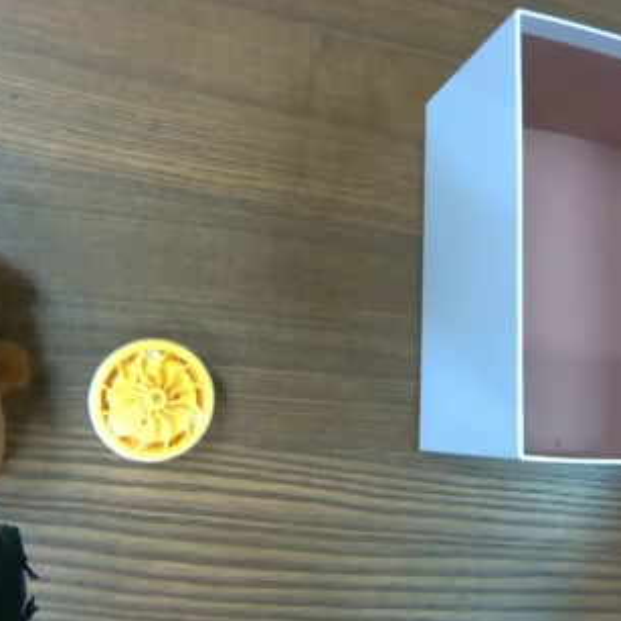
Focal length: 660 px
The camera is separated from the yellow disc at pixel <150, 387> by 0.272m.
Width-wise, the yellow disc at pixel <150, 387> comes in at 0.050m.
